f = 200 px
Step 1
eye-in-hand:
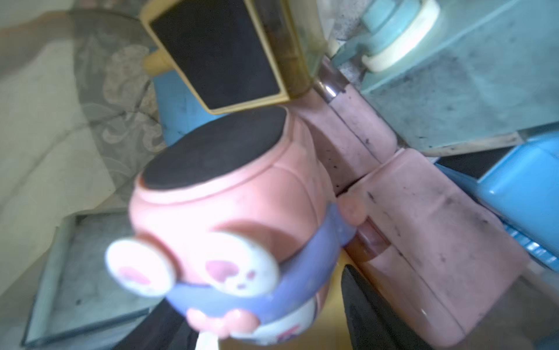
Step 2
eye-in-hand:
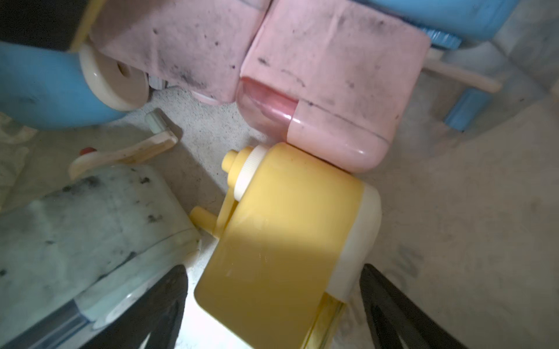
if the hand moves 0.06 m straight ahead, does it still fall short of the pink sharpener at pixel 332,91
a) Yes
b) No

b) No

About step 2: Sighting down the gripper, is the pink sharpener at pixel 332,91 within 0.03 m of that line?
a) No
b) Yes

a) No

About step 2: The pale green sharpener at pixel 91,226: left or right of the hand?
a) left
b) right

a) left

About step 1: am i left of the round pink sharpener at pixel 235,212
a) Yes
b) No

b) No

